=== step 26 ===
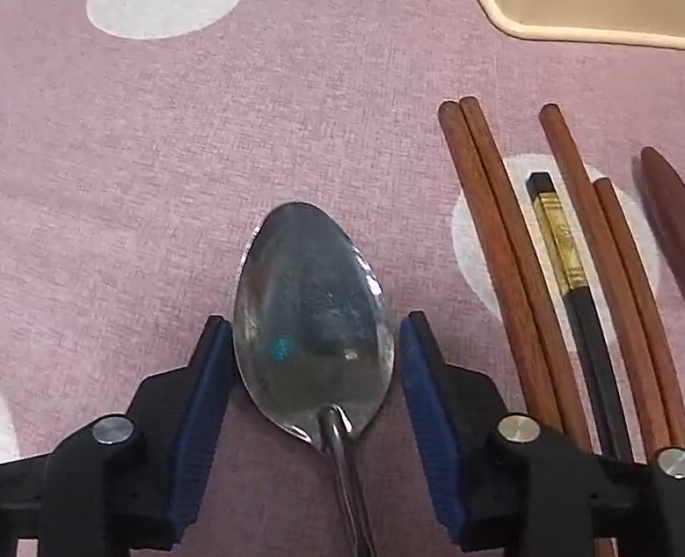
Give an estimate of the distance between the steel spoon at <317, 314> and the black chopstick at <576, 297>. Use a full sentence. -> From the steel spoon at <317, 314> to the black chopstick at <576, 297> it is 72 mm.
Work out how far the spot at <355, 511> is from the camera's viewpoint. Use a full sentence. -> The picture puts the spot at <355, 511> at a depth of 113 mm.
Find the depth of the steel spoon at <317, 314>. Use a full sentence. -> The steel spoon at <317, 314> is at a depth of 122 mm.
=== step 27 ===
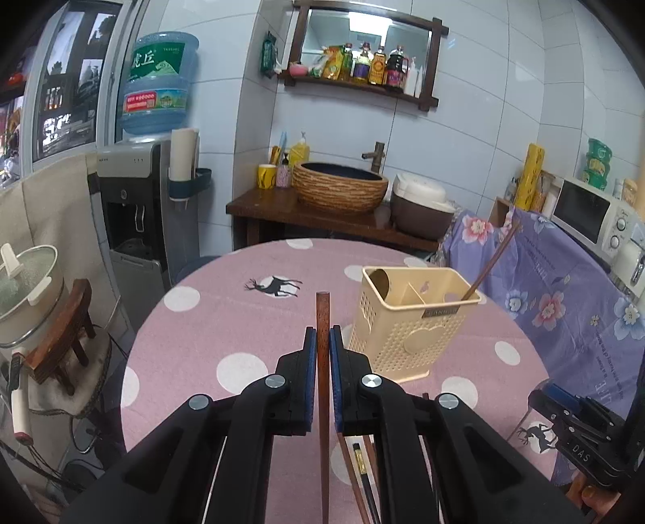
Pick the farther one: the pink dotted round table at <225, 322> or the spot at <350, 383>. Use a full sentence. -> Ranking the pink dotted round table at <225, 322> and the spot at <350, 383> by depth, the farther comes out as the pink dotted round table at <225, 322>.
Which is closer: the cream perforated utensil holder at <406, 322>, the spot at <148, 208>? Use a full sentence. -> Of the cream perforated utensil holder at <406, 322> and the spot at <148, 208>, the lower depth value goes to the cream perforated utensil holder at <406, 322>.
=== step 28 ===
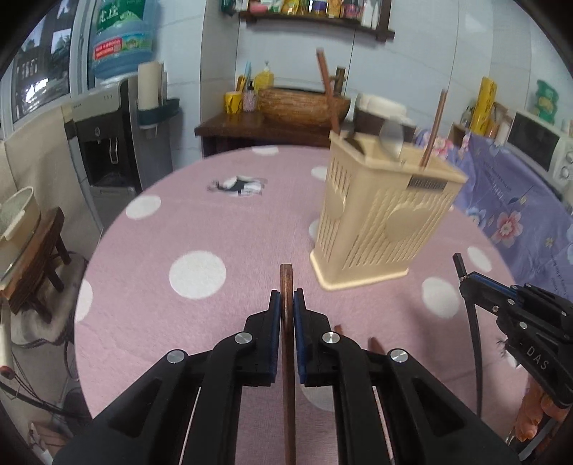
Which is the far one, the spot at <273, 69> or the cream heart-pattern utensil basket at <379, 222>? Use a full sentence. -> Between the spot at <273, 69> and the cream heart-pattern utensil basket at <379, 222>, the one lying at greater depth is the spot at <273, 69>.
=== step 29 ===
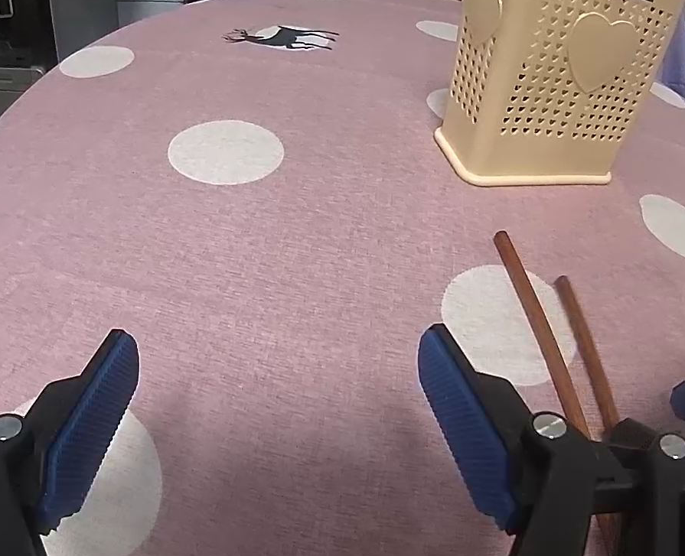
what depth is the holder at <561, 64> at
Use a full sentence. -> The distance between the camera and the holder at <561, 64> comes out to 216 mm.
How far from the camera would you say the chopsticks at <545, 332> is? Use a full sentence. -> In camera coordinates, the chopsticks at <545, 332> have a depth of 198 mm.
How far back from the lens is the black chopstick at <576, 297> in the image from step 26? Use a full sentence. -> The distance between the camera and the black chopstick at <576, 297> in the image from step 26 comes out to 139 mm.
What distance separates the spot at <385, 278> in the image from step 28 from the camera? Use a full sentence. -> The distance from the camera to the spot at <385, 278> in the image from step 28 is 254 mm.
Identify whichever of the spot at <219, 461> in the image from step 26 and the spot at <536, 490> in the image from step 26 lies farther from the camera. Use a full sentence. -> Between the spot at <219, 461> in the image from step 26 and the spot at <536, 490> in the image from step 26, the one lying at greater depth is the spot at <219, 461> in the image from step 26.
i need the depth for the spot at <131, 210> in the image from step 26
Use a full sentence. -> From where the picture was taken, the spot at <131, 210> in the image from step 26 is about 146 mm away.
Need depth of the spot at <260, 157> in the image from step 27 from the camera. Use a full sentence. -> The spot at <260, 157> in the image from step 27 appears at a camera distance of 1047 mm.
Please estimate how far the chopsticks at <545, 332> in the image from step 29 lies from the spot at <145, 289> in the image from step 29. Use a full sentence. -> The actual distance between the chopsticks at <545, 332> in the image from step 29 and the spot at <145, 289> in the image from step 29 is close to 178 mm.
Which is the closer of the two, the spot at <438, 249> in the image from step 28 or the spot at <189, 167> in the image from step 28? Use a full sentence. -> When the spot at <438, 249> in the image from step 28 and the spot at <189, 167> in the image from step 28 are compared by distance to the camera, the closer is the spot at <438, 249> in the image from step 28.
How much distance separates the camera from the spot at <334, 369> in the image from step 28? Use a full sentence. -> Along the camera's viewing axis, the spot at <334, 369> in the image from step 28 is 65 mm out.
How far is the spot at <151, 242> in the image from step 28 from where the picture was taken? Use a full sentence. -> From where the picture was taken, the spot at <151, 242> in the image from step 28 is about 262 mm away.
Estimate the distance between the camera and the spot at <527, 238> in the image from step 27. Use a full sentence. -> The spot at <527, 238> in the image from step 27 sits 828 mm from the camera.
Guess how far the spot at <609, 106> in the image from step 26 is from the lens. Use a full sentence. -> The distance between the camera and the spot at <609, 106> in the image from step 26 comes out to 184 mm.
